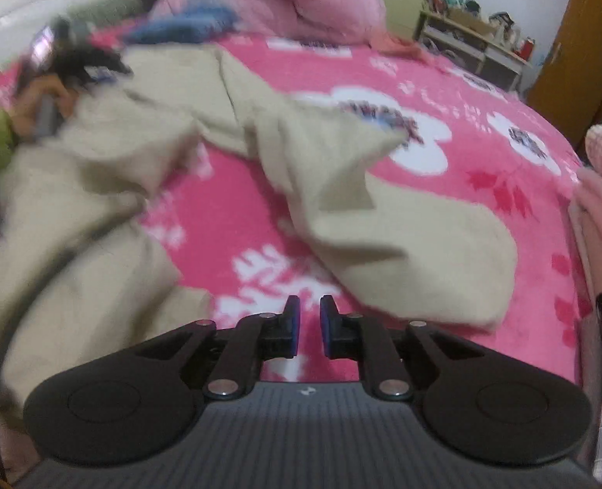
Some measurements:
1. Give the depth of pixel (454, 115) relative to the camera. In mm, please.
Close to 488 mm.
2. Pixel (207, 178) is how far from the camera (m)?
Somewhere near 0.268 m.
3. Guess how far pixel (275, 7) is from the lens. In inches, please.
That's 22.4 in.
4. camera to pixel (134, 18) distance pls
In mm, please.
Maybe 664 mm.
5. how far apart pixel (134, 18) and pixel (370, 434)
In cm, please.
I'd say 120.8 cm.
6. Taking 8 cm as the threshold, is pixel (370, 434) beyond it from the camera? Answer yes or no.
no
